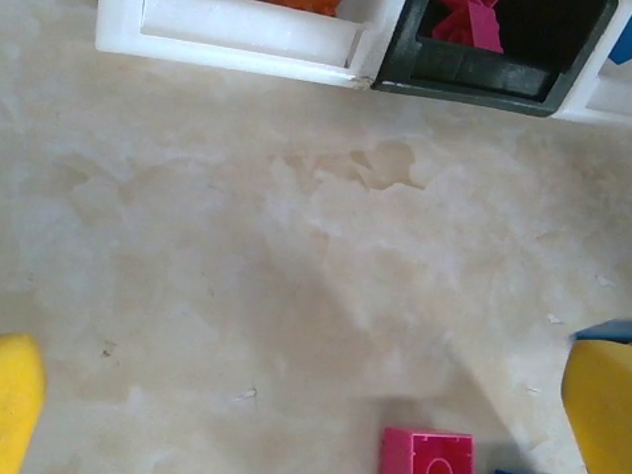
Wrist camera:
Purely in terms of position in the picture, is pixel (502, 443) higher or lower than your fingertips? lower
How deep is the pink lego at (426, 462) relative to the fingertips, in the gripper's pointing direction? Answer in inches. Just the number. 2.6
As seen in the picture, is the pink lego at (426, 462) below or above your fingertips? below
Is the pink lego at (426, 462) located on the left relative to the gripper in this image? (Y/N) N
